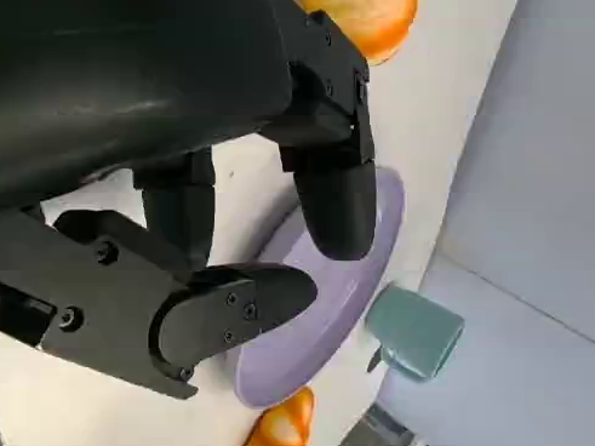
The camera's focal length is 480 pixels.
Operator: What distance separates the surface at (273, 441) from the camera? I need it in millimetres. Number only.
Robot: 433
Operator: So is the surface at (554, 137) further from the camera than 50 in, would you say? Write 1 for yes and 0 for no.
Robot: 0
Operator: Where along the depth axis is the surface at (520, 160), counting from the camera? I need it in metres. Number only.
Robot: 0.56
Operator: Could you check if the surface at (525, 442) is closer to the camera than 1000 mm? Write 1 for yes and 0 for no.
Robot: 1
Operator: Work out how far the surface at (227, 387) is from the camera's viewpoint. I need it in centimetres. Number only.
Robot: 36
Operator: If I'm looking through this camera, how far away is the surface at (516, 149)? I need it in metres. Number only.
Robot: 0.56
